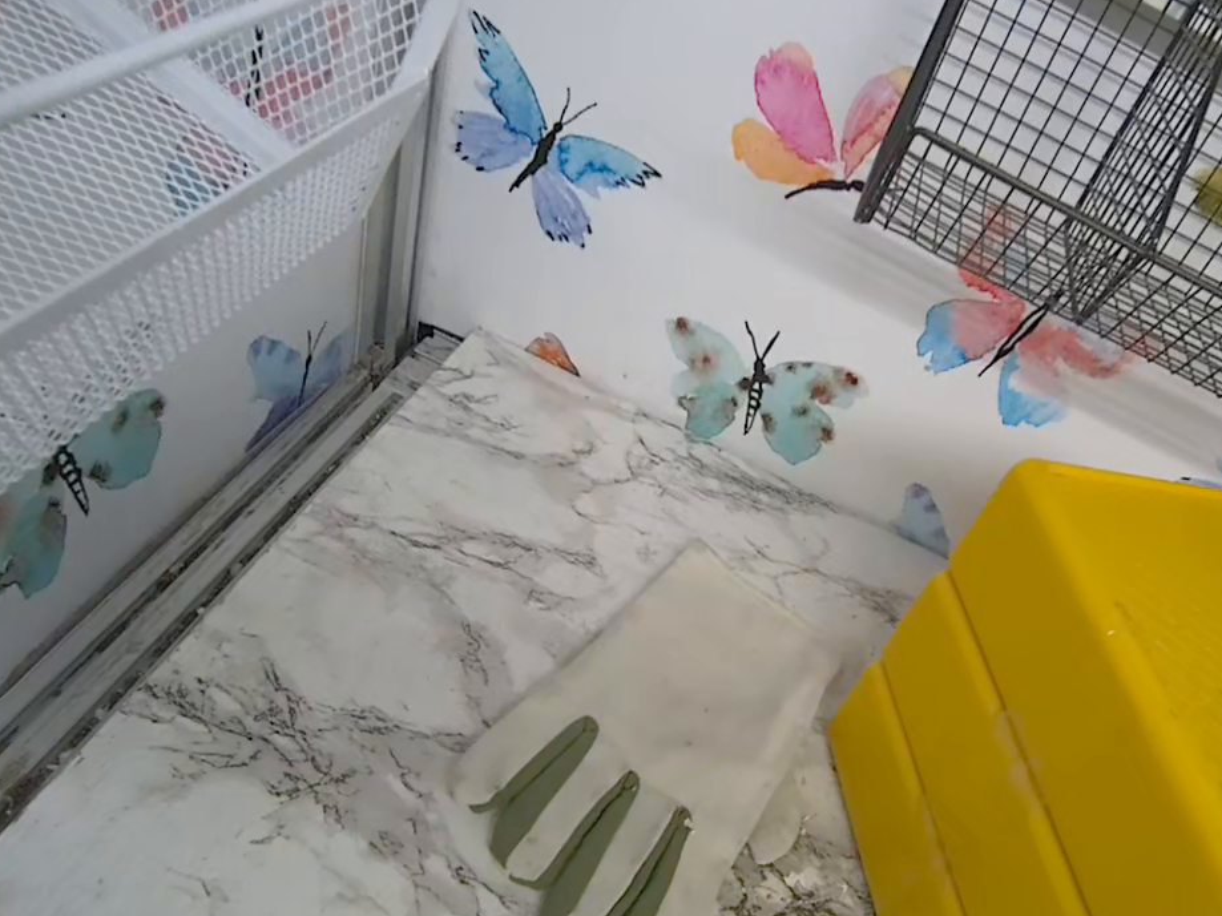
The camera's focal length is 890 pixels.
Is the glove @ (620, 775) more than 8.8cm wide, edge to edge?
Yes

